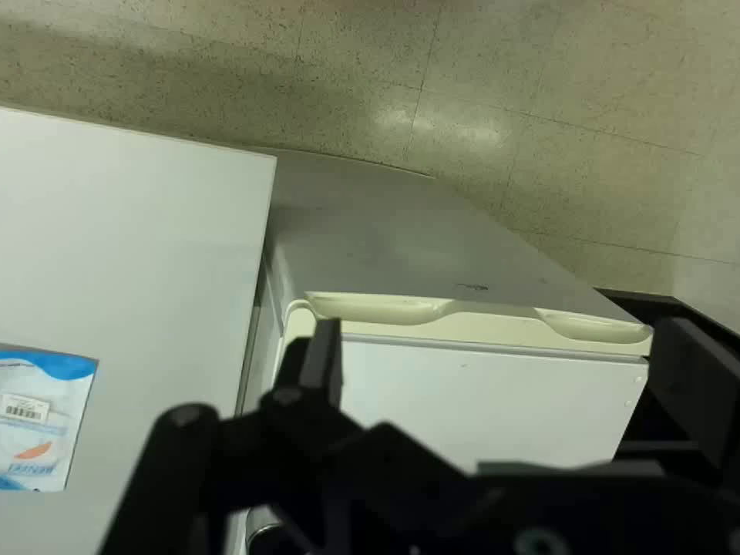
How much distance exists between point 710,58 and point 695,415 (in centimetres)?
174.9

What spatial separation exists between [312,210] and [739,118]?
1.407m

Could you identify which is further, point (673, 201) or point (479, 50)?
point (673, 201)

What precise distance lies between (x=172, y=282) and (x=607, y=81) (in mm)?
1268

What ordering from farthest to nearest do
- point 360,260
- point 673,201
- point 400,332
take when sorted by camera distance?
1. point 673,201
2. point 360,260
3. point 400,332

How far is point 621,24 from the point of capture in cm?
143.1

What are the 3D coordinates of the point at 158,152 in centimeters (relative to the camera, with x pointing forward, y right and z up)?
(66.7, -24.5, 14.5)

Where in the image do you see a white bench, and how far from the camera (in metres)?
(123,257), 0.706 metres

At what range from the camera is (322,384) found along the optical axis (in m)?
0.124

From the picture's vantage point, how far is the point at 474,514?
0.077 meters

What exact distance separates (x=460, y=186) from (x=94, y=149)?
1.011m

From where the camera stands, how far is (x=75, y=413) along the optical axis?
0.767 m

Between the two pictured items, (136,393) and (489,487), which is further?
(136,393)

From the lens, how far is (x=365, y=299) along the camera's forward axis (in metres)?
0.631

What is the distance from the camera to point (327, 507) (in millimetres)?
101

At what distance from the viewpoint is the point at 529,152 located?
4.924 feet

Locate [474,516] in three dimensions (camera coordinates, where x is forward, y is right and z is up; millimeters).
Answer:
(76, 14, -33)

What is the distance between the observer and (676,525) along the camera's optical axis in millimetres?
84
